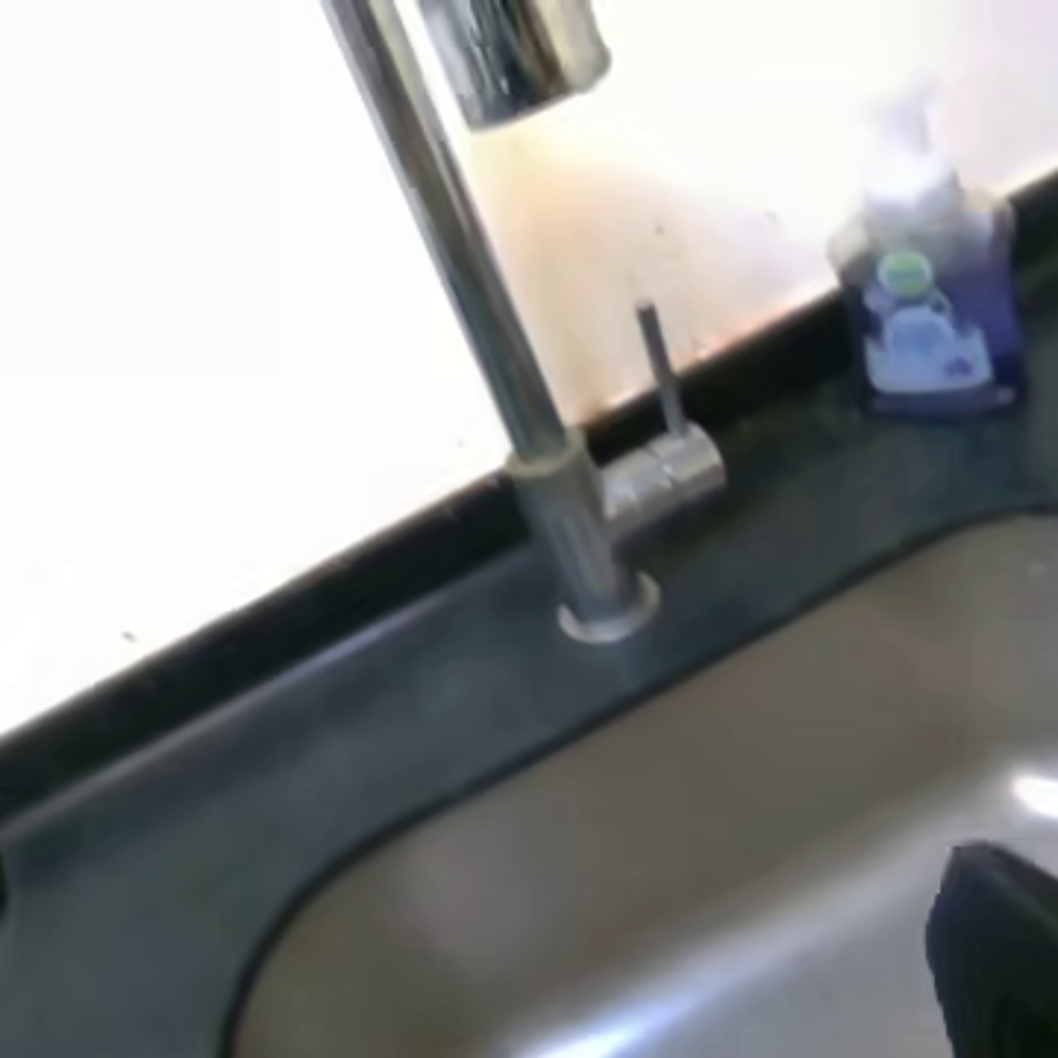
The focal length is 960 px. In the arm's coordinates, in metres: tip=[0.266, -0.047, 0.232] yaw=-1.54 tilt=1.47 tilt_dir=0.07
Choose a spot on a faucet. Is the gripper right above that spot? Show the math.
Faucet: at (471, 265)
Spot straight below the gripper: below the picture
Gap right in the picture ≈ -0.028 m
Gap up in the picture ≈ 0.221 m
Picture right, in the arm's axes = (cos(yaw), sin(yaw)) = (cos(-1.54), sin(-1.54)) = (0.031, -1.000)
Picture up, in the arm's axes = (-sin(yaw), cos(yaw)) = (1.000, 0.031)
Move = gap right * picture right + gap up * picture up = -0.028 * (0.031, -1.000) + 0.221 * (1.000, 0.031) = (0.220, 0.035) m
Goal = tip + move = (0.266, -0.047) + (0.220, 0.035) = (0.486, -0.012) m
Length of the move = sqrt(0.220^2 + 0.035^2) = 0.223 m
Lined up (within 0.02 m)? 0.223 >= 0.02, so no
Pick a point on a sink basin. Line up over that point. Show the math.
Sink basin: at (856, 794)
Spot straight below the gripper: below the picture
Gap right in the picture ≈ 0.033 m
Gap up in the picture ≈ 0.154 m
Picture right, in the arm's axes = (cos(yaw), sin(yaw)) = (cos(-1.54), sin(-1.54)) = (0.031, -1.000)
Picture up, in the arm's axes = (-sin(yaw), cos(yaw)) = (1.000, 0.031)
Move = gap right * picture right + gap up * picture up = 0.033 * (0.031, -1.000) + 0.154 * (1.000, 0.031) = (0.155, -0.028) m
Goal = tip + move = (0.266, -0.047) + (0.155, -0.028) = (0.421, -0.075) m
Length of the move = sqrt(0.155^2 + (-0.028)^2) = 0.158 m
Lined up before the move (within 0.02 m)? 0.158 >= 0.02, so no
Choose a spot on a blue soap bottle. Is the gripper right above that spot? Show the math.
Blue soap bottle: at (921, 295)
Spot straight below the gripper: below the picture
Gap right in the picture ≈ 0.103 m
Gap up in the picture ≈ 0.267 m
Picture right, in the arm's axes = (cos(yaw), sin(yaw)) = (cos(-1.54), sin(-1.54)) = (0.031, -1.000)
Picture up, in the arm's axes = (-sin(yaw), cos(yaw)) = (1.000, 0.031)
Move = gap right * picture right + gap up * picture up = 0.103 * (0.031, -1.000) + 0.267 * (1.000, 0.031) = (0.270, -0.095) m
Goal = tip + move = (0.266, -0.047) + (0.270, -0.095) = (0.536, -0.142) m
Length of the move = sqrt(0.270^2 + (-0.095)^2) = 0.286 m
Lined up (within 0.02 m)? 0.286 >= 0.02, so no
